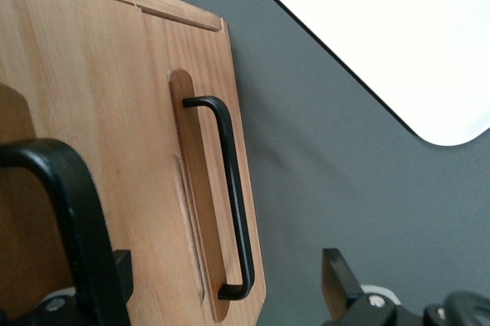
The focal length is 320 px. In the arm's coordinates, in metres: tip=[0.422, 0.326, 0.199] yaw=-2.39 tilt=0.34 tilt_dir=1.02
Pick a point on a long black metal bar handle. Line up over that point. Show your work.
Long black metal bar handle: pixel (228, 293)
Spot straight below the gripper: (299, 152)
Gap right in the picture ≈ -0.035 m
Gap up in the picture ≈ -0.092 m
Picture right, in the arm's axes = (cos(yaw), sin(yaw)) = (cos(-2.39), sin(-2.39)) = (-0.731, -0.683)
Picture up, in the arm's axes = (-sin(yaw), cos(yaw)) = (0.683, -0.731)
Move = gap right × picture right + gap up × picture up = -0.035 × (-0.731, -0.683) + (-0.092) × (0.683, -0.731) = (-0.037, 0.091) m
Goal = tip + move = (0.422, 0.326) + (-0.037, 0.091) = (0.385, 0.417) m
Length of the move = √((-0.037)² + 0.091²) = 0.098 m
Lined up before the move (within 0.02 m)? 0.098 ≥ 0.02, so no
